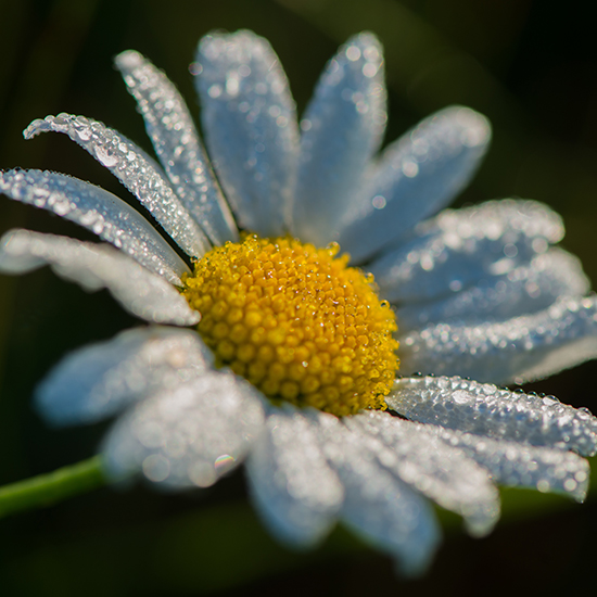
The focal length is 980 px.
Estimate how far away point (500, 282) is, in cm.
6.2
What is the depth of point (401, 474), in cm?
4.6
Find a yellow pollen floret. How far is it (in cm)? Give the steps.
Pixel: (296, 324)
Endpoints: (197, 263), (392, 380)
Apparent span = √((392 - 197)² + (380 - 263)²) = 227 px
Actual span ≈ 1.2 cm
Depth = focal length × actual span / apparent span = 980 × 1.2 / 227 = 5.2 cm
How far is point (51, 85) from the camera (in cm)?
6.5
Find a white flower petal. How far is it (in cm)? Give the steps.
Pixel: (340, 138)
Endpoints: (309, 240), (368, 34)
Apparent span = √((368 - 309)² + (240 - 34)²) = 214 px
Actual span ≈ 1.4 cm
Depth = focal length × actual span / apparent span = 980 × 1.4 / 214 = 6.4 cm
